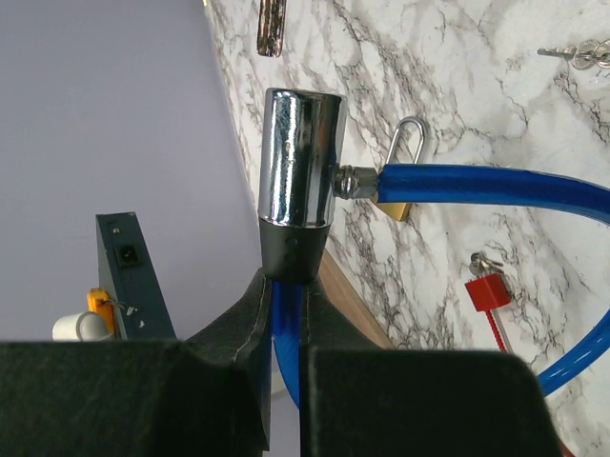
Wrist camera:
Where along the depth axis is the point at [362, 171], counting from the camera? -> 11.3 cm.
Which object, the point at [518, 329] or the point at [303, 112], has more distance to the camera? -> The point at [518, 329].
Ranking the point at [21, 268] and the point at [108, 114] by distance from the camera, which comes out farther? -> The point at [108, 114].
